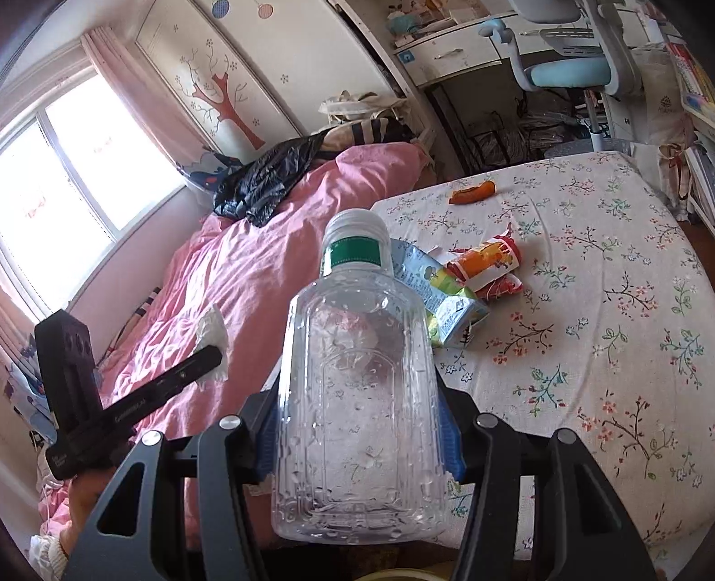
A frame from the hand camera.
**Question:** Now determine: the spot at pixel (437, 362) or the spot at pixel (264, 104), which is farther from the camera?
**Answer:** spot at pixel (264, 104)

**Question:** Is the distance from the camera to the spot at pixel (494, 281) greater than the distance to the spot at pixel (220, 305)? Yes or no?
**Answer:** no

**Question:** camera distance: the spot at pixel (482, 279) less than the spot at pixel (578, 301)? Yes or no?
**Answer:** no

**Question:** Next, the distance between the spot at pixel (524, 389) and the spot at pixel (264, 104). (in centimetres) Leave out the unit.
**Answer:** 163.9

